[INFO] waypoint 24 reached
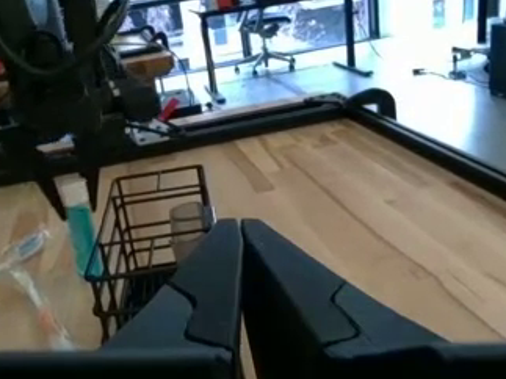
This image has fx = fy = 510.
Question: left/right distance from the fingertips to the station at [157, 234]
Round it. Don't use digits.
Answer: two inches to the left

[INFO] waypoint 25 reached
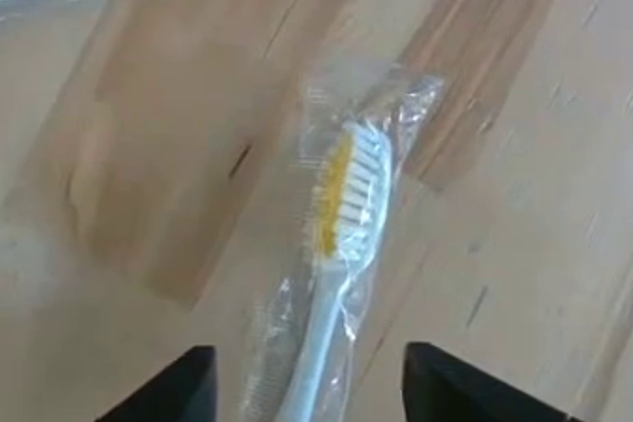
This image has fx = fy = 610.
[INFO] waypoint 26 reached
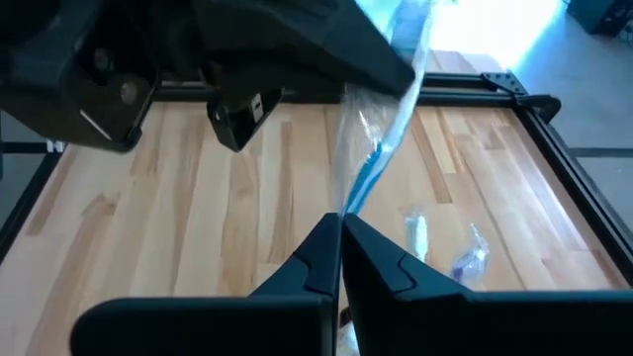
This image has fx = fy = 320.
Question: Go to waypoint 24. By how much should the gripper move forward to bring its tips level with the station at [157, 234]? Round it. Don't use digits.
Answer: fourteen inches

